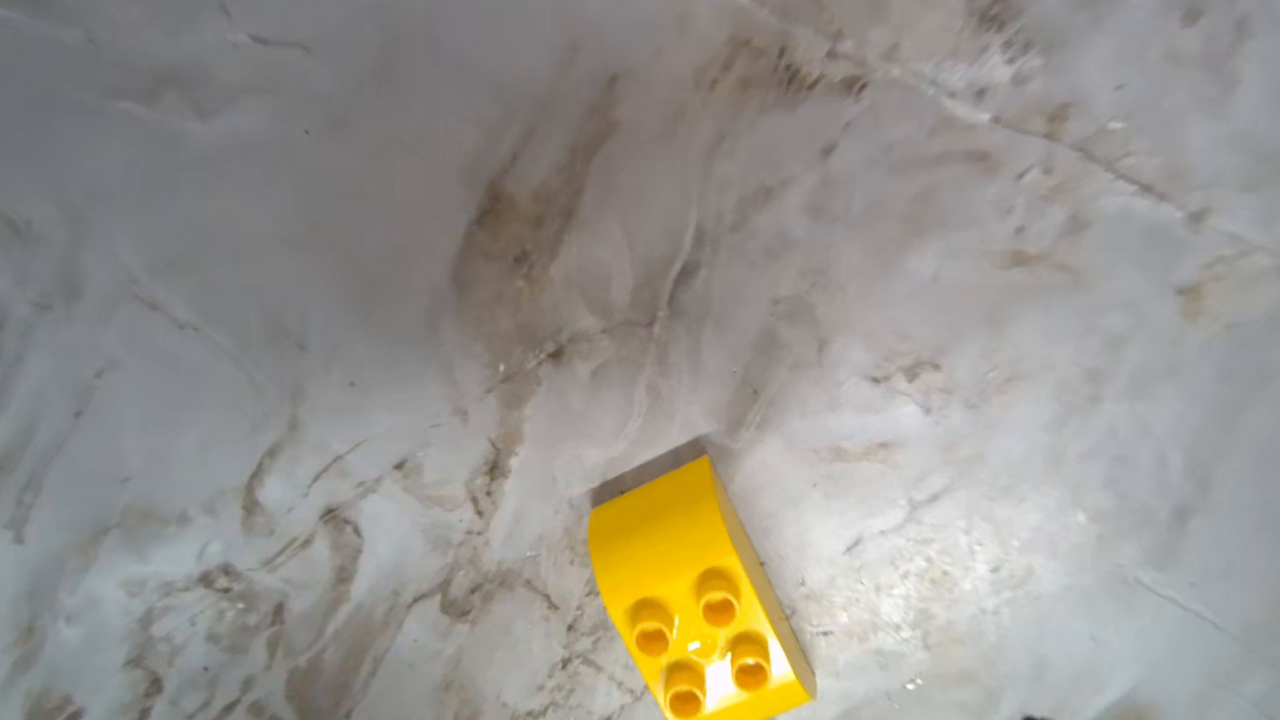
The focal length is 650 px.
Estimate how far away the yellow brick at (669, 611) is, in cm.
14.5
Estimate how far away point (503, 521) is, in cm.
16.1
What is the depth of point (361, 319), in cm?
14.9
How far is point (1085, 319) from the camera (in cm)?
14.4
